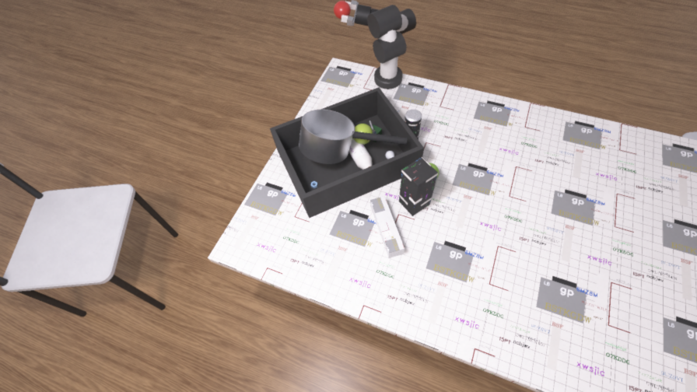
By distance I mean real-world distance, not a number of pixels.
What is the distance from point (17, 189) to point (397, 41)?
2.348 m

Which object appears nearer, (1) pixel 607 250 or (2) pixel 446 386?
(1) pixel 607 250

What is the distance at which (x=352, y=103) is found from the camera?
1.301 meters

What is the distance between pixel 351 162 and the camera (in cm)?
130.2

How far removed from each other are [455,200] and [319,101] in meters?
0.639

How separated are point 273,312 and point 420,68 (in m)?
1.811

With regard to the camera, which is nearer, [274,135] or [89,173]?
[274,135]

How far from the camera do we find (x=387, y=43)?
133.1 cm

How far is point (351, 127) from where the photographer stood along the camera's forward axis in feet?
4.088

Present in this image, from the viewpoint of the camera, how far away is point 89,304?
1.850 m

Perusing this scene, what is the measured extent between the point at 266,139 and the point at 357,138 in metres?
1.223

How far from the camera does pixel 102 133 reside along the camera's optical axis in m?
2.434

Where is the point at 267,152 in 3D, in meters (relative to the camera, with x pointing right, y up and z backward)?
(-0.478, 0.257, -2.275)

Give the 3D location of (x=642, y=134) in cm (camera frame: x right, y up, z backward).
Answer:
(99.8, 21.0, -129.7)

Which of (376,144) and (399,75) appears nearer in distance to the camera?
(376,144)

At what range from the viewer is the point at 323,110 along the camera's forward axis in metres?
1.261

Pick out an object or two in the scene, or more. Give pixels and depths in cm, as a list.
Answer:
- pot [333,130]: 130.8 cm
- bottle [360,155]: 125.0 cm
- box [417,186]: 104.0 cm

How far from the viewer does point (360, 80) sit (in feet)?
4.959
